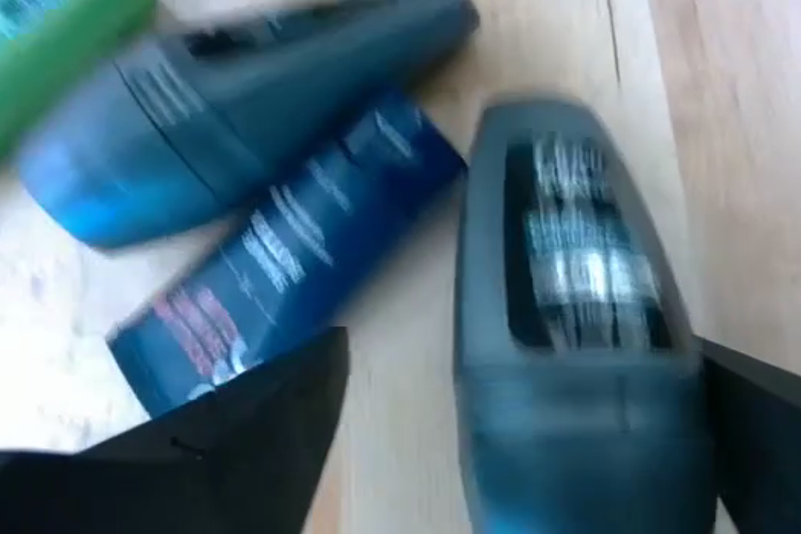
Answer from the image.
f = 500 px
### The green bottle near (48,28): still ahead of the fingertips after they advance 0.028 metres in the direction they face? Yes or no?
Yes

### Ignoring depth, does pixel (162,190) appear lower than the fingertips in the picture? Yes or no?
No

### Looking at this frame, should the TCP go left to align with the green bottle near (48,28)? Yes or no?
Yes

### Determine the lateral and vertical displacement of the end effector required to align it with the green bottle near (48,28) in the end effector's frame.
0.129 metres to the left, then 0.071 metres up

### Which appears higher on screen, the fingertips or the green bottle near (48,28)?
The green bottle near (48,28)

